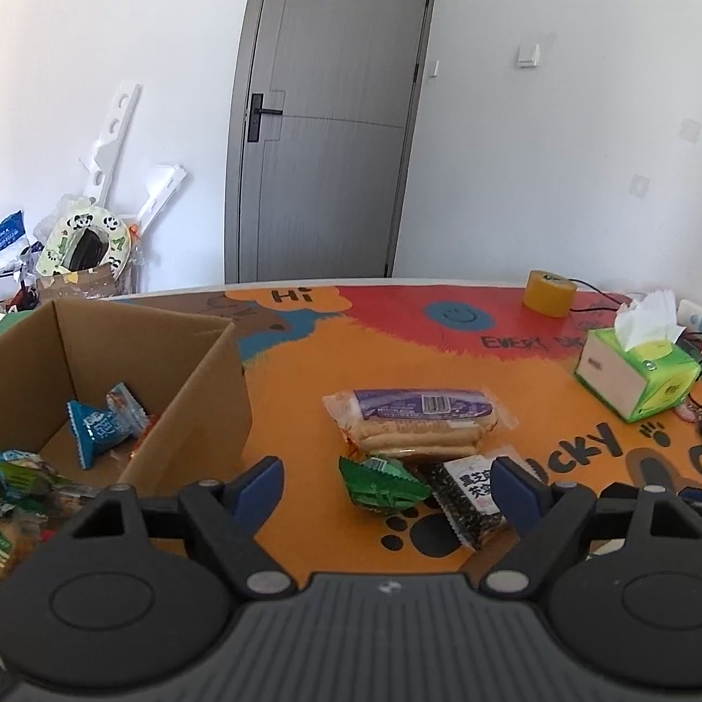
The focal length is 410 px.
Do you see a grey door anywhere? yes
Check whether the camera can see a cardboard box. yes
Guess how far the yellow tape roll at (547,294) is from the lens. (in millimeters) 571 millimetres
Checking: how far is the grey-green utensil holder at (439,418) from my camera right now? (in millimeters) I don't see any grey-green utensil holder in this image.
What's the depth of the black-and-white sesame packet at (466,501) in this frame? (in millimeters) 223 millimetres
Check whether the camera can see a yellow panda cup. no
